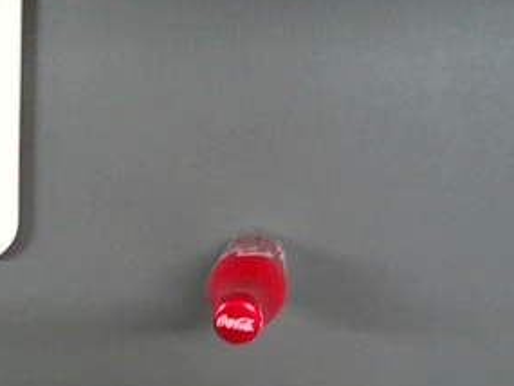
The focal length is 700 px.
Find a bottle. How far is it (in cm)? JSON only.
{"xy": [247, 276], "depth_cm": 45.0}
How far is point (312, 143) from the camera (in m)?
0.54
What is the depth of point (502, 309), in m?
0.55
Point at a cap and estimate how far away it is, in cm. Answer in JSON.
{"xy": [238, 321], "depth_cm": 40.9}
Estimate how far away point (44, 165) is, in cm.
55.4
